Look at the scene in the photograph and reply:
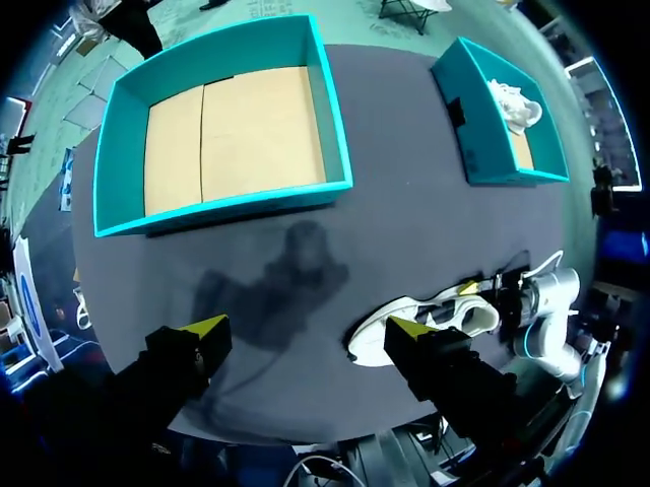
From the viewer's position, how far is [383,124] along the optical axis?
34.1cm

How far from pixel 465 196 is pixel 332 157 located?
12.27 inches

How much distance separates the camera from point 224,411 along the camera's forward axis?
371 millimetres

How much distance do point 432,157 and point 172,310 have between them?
1.961 ft

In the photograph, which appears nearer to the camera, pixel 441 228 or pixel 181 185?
pixel 181 185

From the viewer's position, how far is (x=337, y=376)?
1.239 feet

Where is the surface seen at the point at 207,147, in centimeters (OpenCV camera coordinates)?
(-19.4, -16.9, 31.9)

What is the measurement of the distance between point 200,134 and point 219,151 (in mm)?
61

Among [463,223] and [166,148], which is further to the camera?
[463,223]

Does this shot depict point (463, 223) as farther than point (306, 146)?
Yes

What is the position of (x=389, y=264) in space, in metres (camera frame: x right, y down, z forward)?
(0.127, 0.038, 0.364)

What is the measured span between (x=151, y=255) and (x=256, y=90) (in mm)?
374

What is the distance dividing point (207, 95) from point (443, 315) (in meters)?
0.593

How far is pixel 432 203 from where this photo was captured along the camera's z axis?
0.360m

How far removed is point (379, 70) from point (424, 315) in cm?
48.7

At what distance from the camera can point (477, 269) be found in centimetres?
38.1

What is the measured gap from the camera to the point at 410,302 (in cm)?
35.6

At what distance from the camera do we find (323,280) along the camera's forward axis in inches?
14.11

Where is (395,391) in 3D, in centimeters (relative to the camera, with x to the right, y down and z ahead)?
(18.4, 35.0, 39.3)

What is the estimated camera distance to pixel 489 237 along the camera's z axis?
1.237 ft

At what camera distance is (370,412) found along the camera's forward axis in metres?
0.395
